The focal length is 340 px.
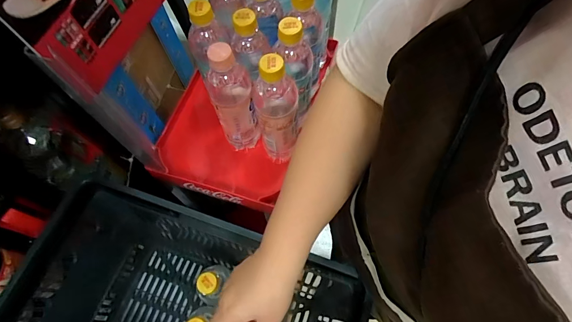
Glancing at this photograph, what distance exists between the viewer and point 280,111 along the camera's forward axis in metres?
0.447

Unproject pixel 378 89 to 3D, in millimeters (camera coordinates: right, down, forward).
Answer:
(77, -60, 281)

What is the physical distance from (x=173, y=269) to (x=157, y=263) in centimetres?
3.6

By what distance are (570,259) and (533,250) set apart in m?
0.015

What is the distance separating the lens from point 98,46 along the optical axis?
1.193 feet

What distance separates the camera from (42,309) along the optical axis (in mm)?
504

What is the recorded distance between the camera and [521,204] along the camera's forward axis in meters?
0.172

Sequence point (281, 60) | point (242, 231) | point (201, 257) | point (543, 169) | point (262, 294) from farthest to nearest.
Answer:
point (201, 257) → point (242, 231) → point (281, 60) → point (262, 294) → point (543, 169)

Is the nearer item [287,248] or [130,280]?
[287,248]

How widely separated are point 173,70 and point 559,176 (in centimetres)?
60.2

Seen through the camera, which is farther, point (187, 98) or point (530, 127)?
point (187, 98)

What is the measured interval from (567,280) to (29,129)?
596mm

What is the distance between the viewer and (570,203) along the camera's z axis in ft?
0.495

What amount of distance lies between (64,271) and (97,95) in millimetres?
321

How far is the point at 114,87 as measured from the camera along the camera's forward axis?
44.8cm

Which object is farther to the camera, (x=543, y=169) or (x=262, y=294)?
(x=262, y=294)

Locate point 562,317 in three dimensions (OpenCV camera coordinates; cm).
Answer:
(10.1, 5.7, 12.3)

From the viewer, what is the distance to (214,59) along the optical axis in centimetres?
39.5

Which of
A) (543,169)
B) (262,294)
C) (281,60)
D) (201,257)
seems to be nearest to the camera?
(543,169)

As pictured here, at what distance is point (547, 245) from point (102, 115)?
439mm

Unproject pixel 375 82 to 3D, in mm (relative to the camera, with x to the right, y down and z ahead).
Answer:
(75, -65, 279)

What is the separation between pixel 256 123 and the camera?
0.527 metres

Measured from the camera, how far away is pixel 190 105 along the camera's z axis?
0.611 metres
